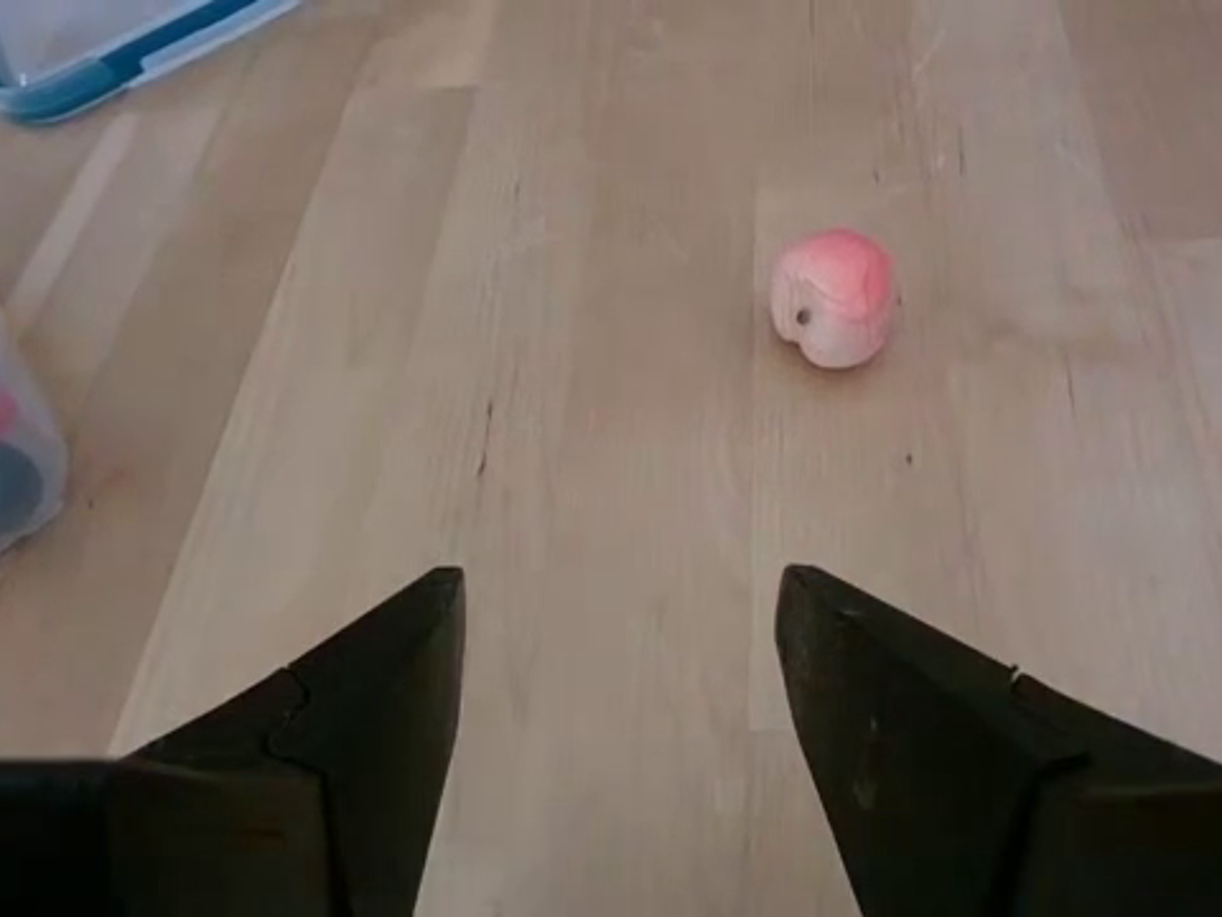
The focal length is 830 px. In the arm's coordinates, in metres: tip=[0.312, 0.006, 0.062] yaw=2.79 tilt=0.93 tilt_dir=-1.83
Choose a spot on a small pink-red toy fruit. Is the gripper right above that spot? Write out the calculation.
Small pink-red toy fruit: at (831, 278)
Going straight down, the gripper lands at: (649, 745)
Offset right in the image ~ 0.050 m
Offset up in the image ~ 0.097 m
Image right, in the arm's axes = (cos(yaw), sin(yaw)) = (cos(2.79), sin(2.79)) = (-0.939, 0.344)
Image up, in the arm's axes = (-sin(yaw), cos(yaw)) = (-0.344, -0.939)
Move = offset right * image right + offset up * image up = 0.050 * (-0.939, 0.344) + 0.097 * (-0.344, -0.939) = (-0.080, -0.074) m
New position = tip + move = (0.312, 0.006) + (-0.080, -0.074) = (0.232, -0.068) m
Distance to move = sqrt((-0.080)**2 + (-0.074)**2) = 0.109 m
Lined up (within 0.02 m)? 0.109 >= 0.02, so no
